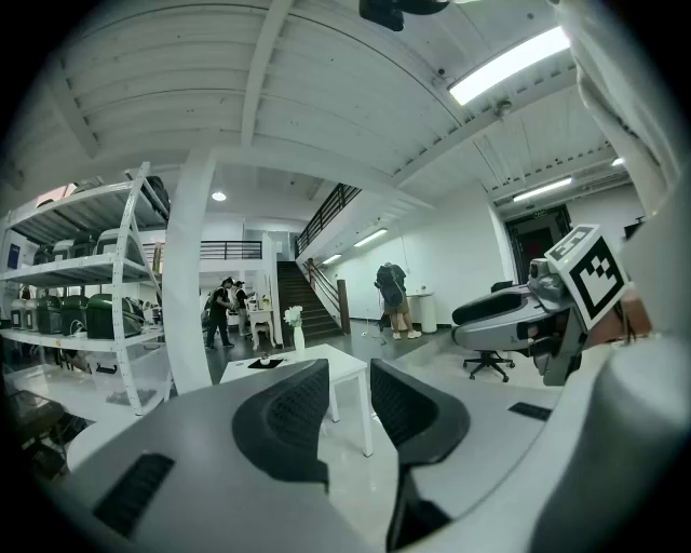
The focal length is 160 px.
### Where along the depth axis is the table seen at <344, 368>, counting from the camera?
About 0.84 metres.

### I'd like the distance from the camera to pixel <442, 383>.
About 0.06 metres.

### Taking depth into account, what's the distance between the table seen at <344, 368> and pixel <442, 383>?
About 0.90 metres.

### Farther one, pixel <248, 214> or pixel <334, 179>?
Pixel <248, 214>.

### Estimate how far from the lens pixel <400, 232> is.
About 3.72 metres.

### Can you see whether pixel <339, 239> or pixel <380, 372> is farther from the camera?
Pixel <339, 239>.

### What depth does the camera see pixel <206, 246> at?
About 5.14 metres.

### How far do you reckon pixel <400, 232> is from pixel <334, 179>?
About 2.31 metres.

